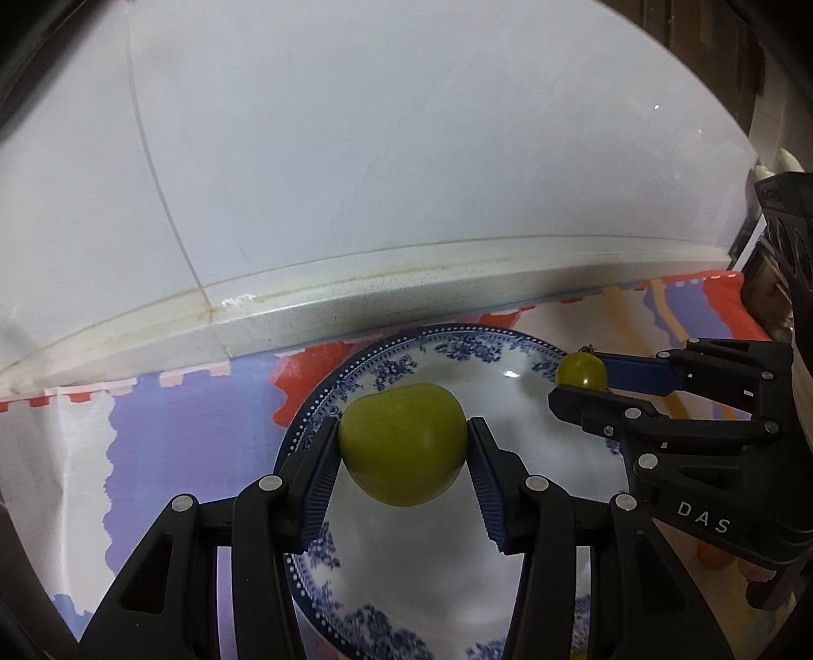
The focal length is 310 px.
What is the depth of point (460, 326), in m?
0.207
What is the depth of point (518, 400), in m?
0.183
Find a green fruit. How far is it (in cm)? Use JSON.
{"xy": [402, 438], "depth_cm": 9.0}
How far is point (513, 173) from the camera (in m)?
0.158
